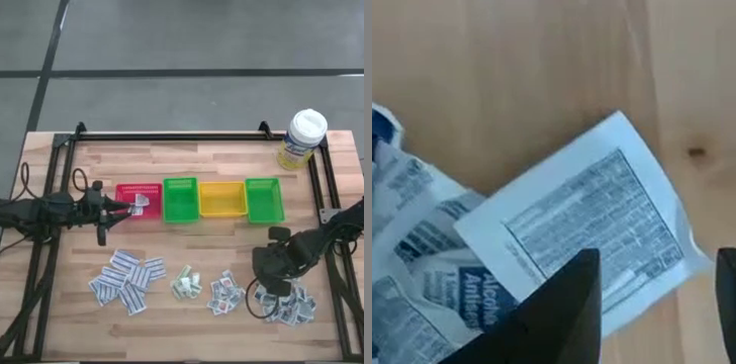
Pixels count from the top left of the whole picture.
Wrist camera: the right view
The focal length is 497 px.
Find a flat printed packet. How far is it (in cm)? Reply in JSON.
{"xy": [590, 221], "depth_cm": 13.1}
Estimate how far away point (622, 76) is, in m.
0.126
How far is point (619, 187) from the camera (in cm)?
13.1
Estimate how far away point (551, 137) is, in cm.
12.8
